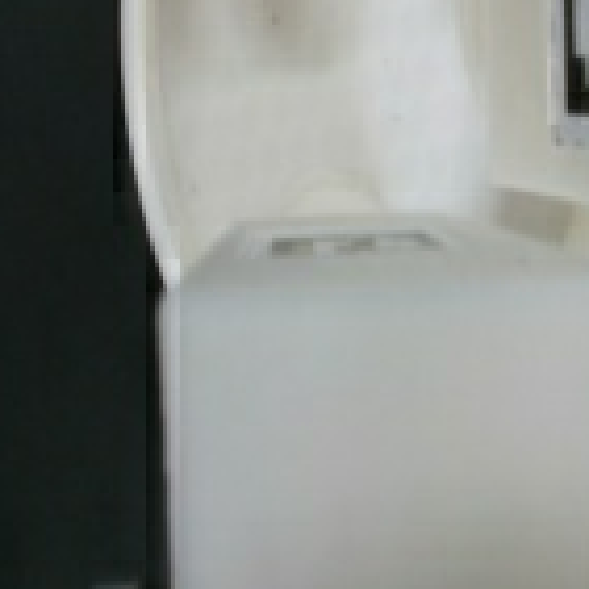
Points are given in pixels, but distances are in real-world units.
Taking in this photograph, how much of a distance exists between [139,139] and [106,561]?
0.222ft

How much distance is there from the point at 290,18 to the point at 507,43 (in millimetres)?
47

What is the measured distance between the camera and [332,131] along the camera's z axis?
0.472 feet

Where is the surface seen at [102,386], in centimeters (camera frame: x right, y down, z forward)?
(-4.5, 1.2, 15.7)

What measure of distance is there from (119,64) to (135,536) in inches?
2.48

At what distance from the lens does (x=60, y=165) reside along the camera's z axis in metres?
0.15

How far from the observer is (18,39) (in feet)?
0.49

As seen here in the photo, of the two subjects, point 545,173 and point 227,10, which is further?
point 227,10

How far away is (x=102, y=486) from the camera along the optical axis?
6.30 inches

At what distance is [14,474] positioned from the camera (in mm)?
159

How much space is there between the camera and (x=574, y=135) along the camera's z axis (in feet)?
0.33

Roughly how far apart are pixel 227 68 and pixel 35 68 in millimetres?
44

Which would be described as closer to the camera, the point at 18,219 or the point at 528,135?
the point at 528,135

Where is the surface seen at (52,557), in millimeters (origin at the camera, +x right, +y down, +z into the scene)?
(-58, 35, 161)

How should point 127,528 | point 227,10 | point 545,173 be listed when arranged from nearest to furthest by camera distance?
point 545,173 → point 227,10 → point 127,528

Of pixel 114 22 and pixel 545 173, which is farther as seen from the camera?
pixel 114 22

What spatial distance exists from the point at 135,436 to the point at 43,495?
0.91 inches

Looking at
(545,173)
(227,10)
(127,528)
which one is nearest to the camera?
(545,173)

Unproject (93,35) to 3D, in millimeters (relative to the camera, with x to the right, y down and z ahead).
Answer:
(-44, -32, 148)

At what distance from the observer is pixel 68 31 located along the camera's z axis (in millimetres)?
148

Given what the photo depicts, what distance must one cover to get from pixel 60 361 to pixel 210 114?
0.05m

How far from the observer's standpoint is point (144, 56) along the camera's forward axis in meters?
0.12

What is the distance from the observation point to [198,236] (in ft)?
0.47
